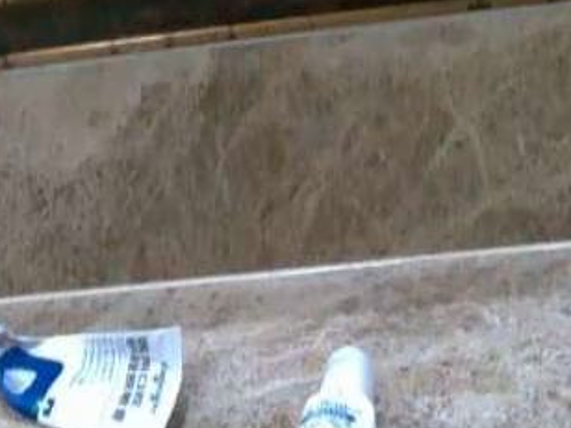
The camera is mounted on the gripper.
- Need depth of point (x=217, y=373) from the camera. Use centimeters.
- 34.8cm
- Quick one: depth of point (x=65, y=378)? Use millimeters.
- 341mm
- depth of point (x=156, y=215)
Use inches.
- 16.4in
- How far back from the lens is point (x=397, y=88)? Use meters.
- 0.388m
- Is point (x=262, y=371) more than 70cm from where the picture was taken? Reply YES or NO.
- NO
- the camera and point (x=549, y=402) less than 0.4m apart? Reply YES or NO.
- YES
